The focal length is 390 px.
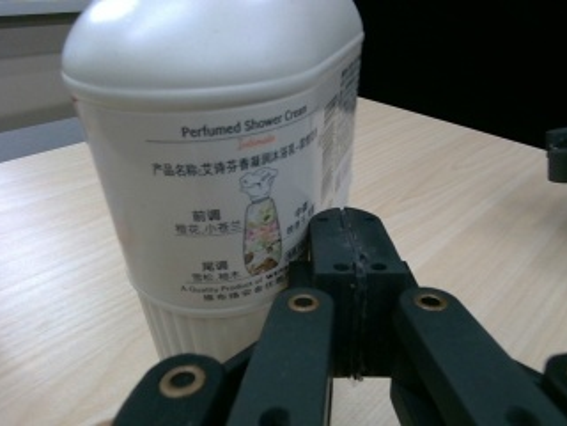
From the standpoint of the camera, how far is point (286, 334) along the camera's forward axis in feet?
0.210

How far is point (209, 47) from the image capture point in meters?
0.070

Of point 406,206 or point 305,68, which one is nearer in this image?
point 305,68

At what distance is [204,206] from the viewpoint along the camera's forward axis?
0.285ft

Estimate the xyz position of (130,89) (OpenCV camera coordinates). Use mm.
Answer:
(-27, -22, 71)

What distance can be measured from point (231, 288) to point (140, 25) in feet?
0.193

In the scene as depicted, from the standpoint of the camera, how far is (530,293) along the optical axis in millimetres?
257

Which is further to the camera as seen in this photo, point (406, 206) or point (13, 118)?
point (13, 118)

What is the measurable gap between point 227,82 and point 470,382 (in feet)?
0.207

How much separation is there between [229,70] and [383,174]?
1.191 feet

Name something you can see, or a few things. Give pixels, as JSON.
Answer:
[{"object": "pump bottle", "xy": [211, 149]}]

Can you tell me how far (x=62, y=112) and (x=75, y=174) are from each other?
129.6 cm

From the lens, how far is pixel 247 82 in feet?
0.238

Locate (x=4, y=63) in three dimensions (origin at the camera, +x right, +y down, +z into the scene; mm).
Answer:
(-923, -498, 1341)

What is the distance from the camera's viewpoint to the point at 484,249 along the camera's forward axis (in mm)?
301

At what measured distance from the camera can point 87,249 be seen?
31.2 cm

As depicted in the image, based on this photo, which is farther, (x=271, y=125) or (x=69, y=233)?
(x=69, y=233)

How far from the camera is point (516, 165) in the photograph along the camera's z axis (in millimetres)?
427
